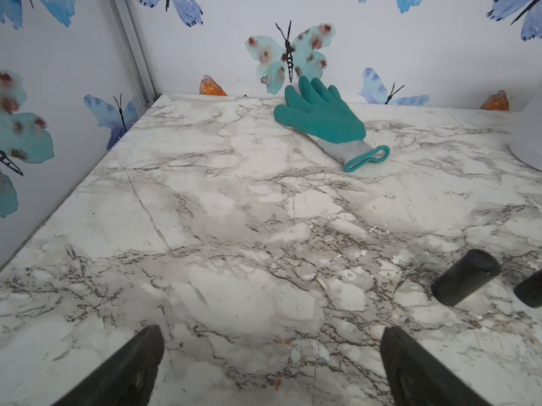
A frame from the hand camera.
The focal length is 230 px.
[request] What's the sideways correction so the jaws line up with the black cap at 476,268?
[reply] Right 13 cm
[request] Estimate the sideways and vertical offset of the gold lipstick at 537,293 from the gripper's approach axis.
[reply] Right 19 cm, down 4 cm
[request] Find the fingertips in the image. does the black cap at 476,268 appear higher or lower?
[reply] Higher
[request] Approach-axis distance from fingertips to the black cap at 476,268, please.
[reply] 5 cm
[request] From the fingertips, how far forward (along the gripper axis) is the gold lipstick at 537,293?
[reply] 6 cm
